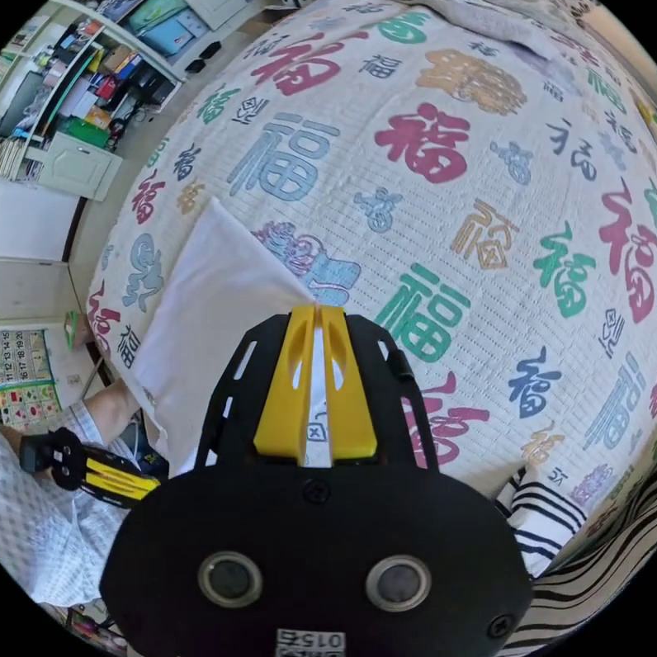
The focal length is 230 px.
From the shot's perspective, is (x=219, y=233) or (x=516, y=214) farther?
(x=219, y=233)

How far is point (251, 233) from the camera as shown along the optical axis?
305mm

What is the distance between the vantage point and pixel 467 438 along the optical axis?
25.3 centimetres

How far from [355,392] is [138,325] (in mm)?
526

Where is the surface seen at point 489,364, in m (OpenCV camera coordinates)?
(0.192, 0.045, 0.239)

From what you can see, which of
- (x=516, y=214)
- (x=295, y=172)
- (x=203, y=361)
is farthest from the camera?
(x=203, y=361)

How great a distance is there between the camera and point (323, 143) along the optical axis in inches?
10.56

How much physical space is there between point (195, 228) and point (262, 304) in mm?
192

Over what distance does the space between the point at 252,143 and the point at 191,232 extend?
18.5 centimetres

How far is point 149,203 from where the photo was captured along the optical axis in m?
0.368

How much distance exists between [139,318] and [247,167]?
372 millimetres

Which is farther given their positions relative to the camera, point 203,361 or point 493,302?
point 203,361

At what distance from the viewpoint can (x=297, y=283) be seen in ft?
0.969

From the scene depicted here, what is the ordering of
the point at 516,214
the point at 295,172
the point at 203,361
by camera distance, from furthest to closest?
the point at 203,361
the point at 295,172
the point at 516,214

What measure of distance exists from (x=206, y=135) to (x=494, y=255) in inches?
21.17

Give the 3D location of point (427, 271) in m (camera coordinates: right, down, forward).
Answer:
(0.116, -0.066, 0.252)

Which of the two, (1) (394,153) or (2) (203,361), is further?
(2) (203,361)

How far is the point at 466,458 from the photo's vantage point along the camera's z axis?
0.835 feet

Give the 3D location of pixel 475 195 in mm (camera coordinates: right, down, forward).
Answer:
(186, -162, 226)

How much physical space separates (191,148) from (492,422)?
0.693m

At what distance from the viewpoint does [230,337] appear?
0.329 metres

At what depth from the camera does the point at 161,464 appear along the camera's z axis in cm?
88.8

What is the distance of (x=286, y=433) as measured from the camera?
63 mm
